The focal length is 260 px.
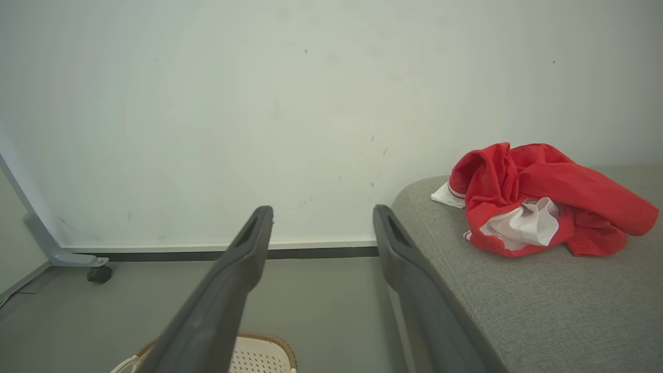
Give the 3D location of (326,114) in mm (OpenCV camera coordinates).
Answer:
(-15, -224, 616)

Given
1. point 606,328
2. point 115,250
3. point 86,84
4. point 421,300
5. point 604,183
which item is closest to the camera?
point 421,300

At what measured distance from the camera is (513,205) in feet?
1.001

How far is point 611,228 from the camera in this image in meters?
0.261

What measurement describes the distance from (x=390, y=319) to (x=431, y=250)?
1.066 ft

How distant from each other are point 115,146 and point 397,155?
777mm

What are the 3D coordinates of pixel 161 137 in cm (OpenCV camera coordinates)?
(-46.0, -18.2, 66.0)

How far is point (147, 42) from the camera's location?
554 mm

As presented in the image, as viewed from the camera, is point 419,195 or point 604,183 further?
point 419,195

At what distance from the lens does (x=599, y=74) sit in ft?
1.765

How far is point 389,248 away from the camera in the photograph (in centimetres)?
8.4

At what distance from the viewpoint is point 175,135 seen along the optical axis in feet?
2.152

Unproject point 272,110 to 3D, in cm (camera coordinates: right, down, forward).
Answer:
(-14.8, -23.5, 61.7)

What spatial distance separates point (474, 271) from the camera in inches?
12.13

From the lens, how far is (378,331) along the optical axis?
59.6cm

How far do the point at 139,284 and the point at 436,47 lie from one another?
1.060 meters

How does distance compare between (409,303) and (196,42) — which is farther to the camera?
(196,42)

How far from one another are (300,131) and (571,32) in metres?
0.641

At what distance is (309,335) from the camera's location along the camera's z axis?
601 mm

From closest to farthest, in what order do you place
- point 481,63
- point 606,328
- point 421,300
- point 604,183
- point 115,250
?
point 421,300
point 606,328
point 604,183
point 481,63
point 115,250

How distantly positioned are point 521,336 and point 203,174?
0.756 m

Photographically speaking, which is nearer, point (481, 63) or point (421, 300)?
point (421, 300)

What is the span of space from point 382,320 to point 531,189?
45.8 cm
